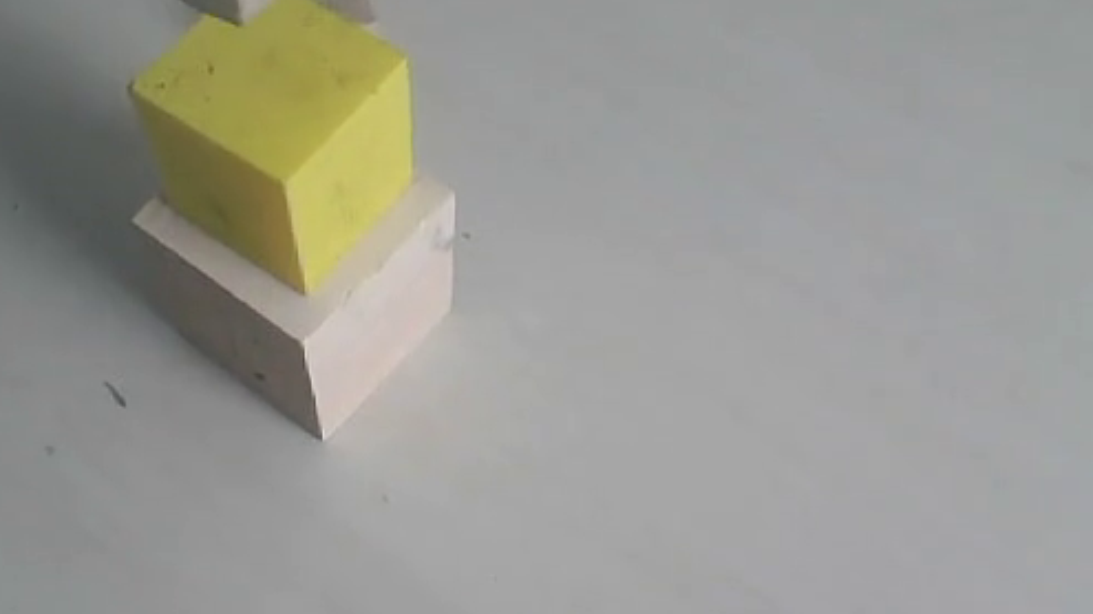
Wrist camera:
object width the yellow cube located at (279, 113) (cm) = 8
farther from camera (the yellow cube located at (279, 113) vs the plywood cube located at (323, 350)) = plywood cube
